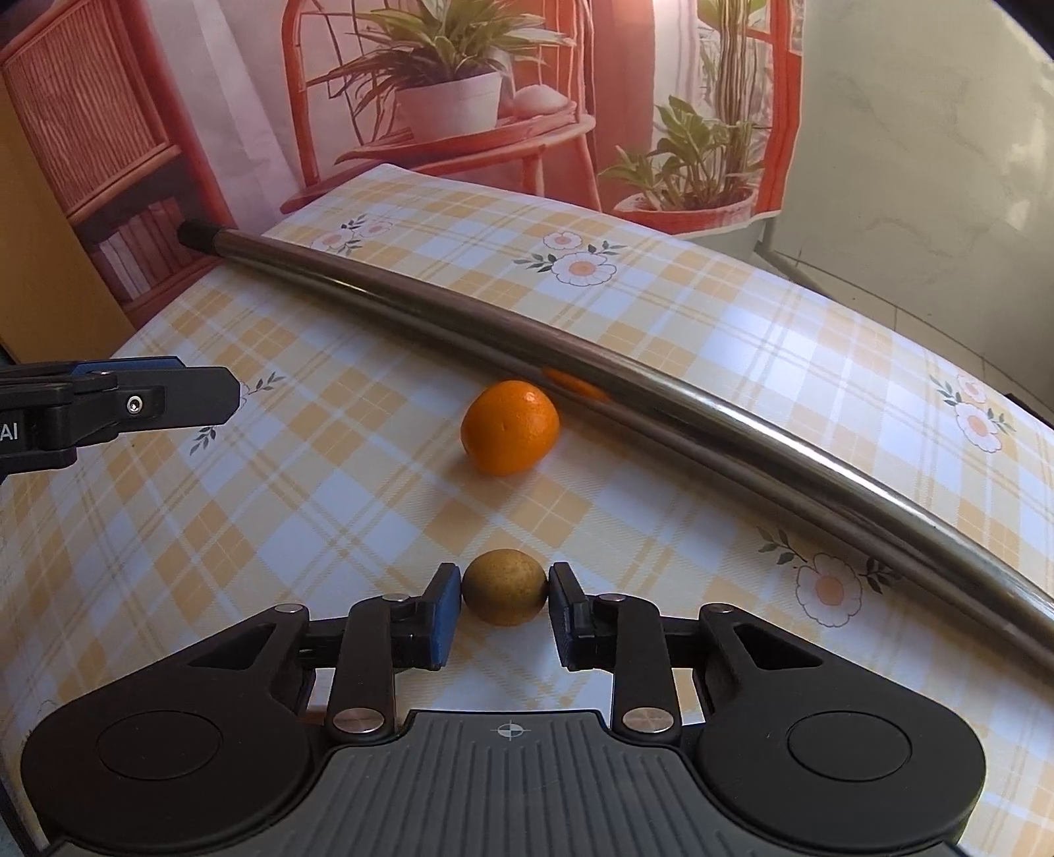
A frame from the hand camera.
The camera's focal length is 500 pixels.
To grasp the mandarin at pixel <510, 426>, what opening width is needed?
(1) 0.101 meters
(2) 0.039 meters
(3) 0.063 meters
2
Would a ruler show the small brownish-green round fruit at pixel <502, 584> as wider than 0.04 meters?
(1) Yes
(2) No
2
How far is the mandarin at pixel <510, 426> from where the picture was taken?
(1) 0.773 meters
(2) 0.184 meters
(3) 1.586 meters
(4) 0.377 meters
2
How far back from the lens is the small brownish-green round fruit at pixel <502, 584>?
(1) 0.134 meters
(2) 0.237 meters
1
